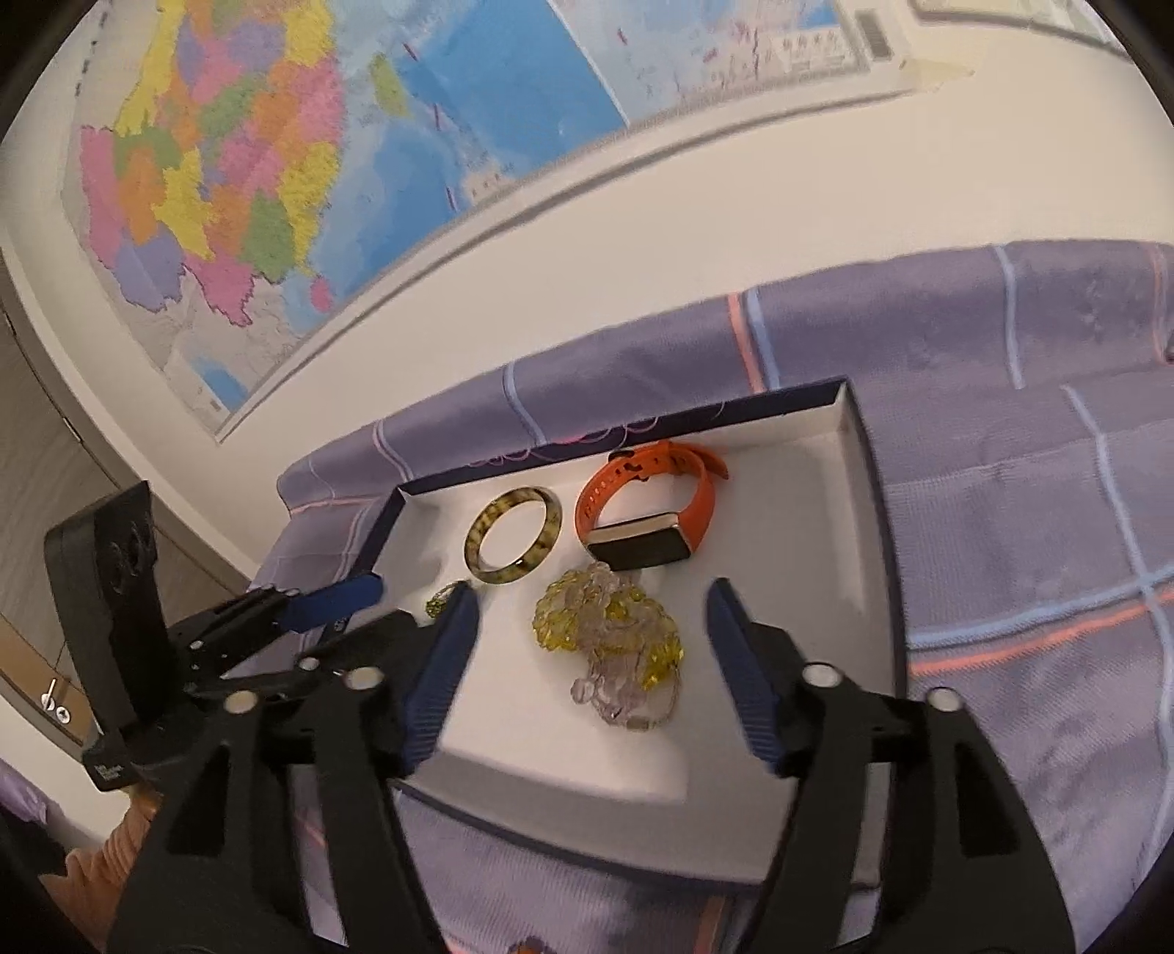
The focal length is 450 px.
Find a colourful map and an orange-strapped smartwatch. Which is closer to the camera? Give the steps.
Colourful map: at (266, 153), depth ≈ 20.9 cm
Orange-strapped smartwatch: at (662, 538), depth ≈ 18.0 cm
Depths: 18.0 < 20.9
Closer to the camera: orange-strapped smartwatch
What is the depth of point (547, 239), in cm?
25.0
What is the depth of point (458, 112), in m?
0.189
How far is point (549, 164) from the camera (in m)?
0.209
